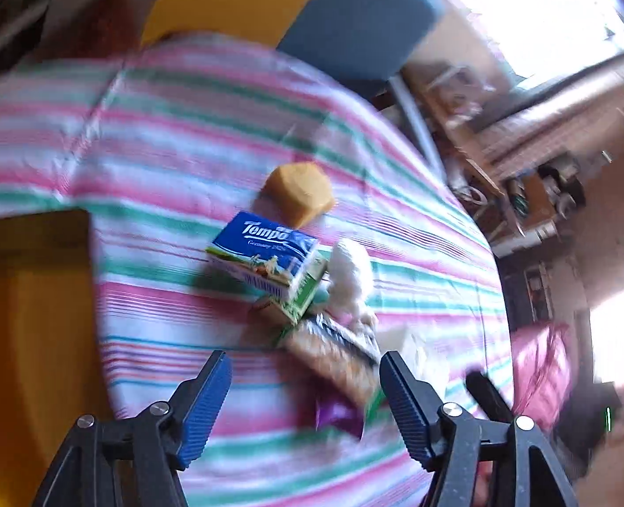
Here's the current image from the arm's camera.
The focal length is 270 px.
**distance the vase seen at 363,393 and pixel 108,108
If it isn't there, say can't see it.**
can't see it

